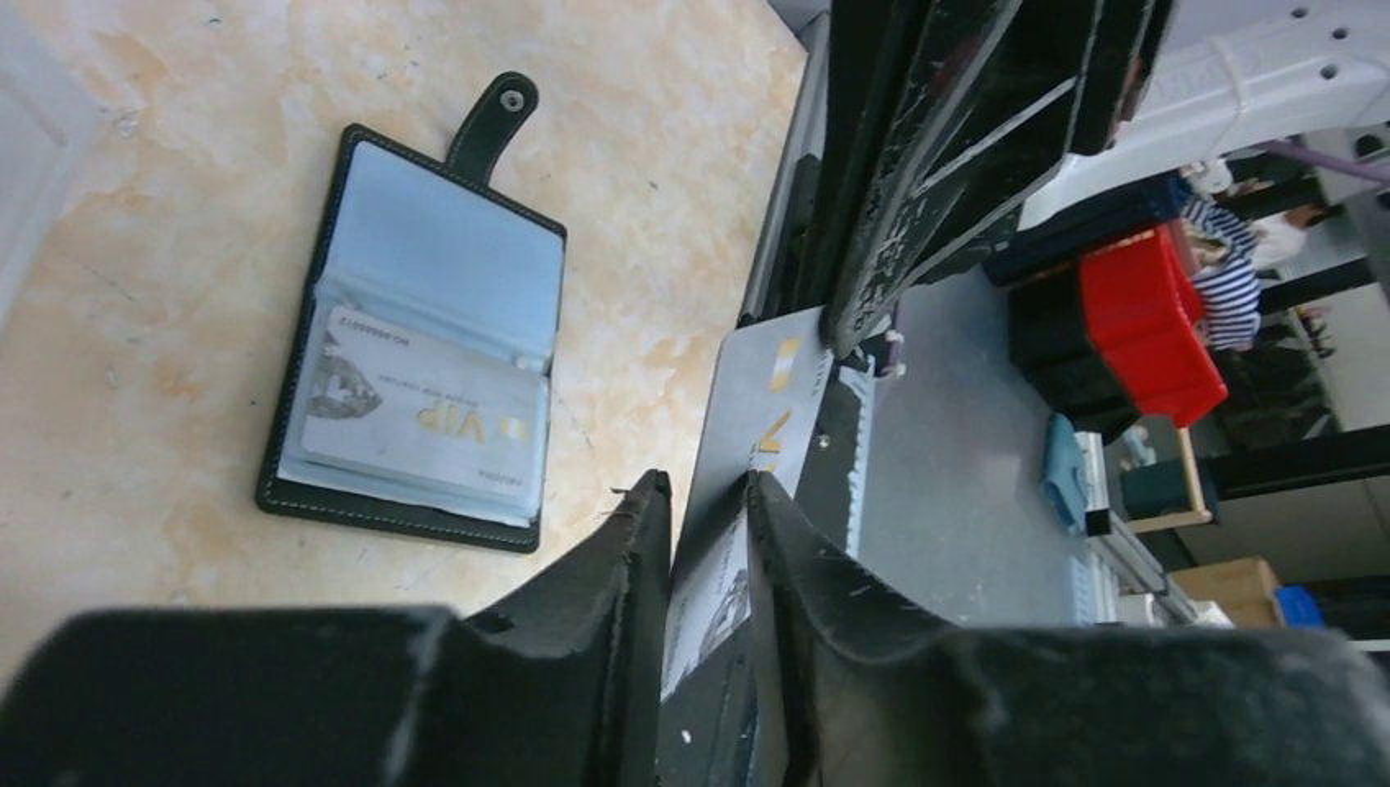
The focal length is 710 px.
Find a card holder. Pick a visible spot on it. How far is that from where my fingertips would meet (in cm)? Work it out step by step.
Where the fingertips would meet: at (706, 485), depth ≈ 14.9 cm
Card holder: at (412, 410), depth ≈ 25.7 cm
Ahead = object depth - fingertip depth = 25.7 - 14.9 = 10.8 cm
Right of the fingertips ≈ -10.7 cm
Down from the fingertips ≈ -1.3 cm
Straight-line distance = sqrt(ahead^2 + right^2 + down^2) = sqrt(10.8^2 + (-10.7)^2 + (-1.3)^2) = 15.3 cm
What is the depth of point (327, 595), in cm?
23.1
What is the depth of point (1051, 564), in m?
0.663
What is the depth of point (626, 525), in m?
0.109
